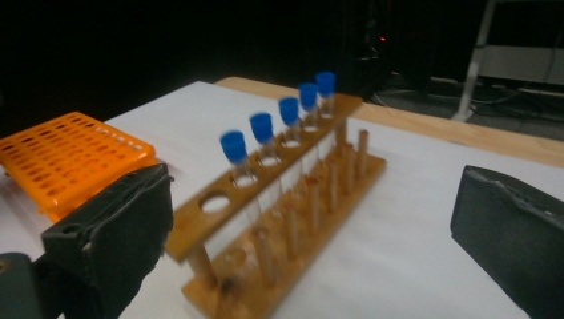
Whats the length of the blue cap at (232, 140)
Answer in mm. Leave out the unit.
22

For my lab report, what is the width of the blue cap at (232, 140) in mm? Leave out the unit.
14

What distance is the wooden tube rack at (237, 287) from the camera at in mm? Leave out the unit.
222

how far away is the blue cap at (232, 140) from the camera in this shot
Answer in mm. Leave out the unit.
192

